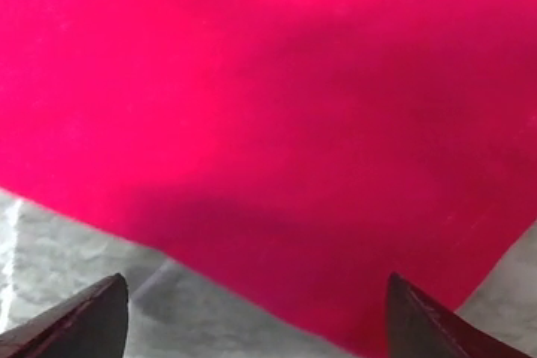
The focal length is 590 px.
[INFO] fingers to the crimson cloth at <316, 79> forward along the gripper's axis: 1.1 inches.
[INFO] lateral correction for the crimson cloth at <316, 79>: Right.
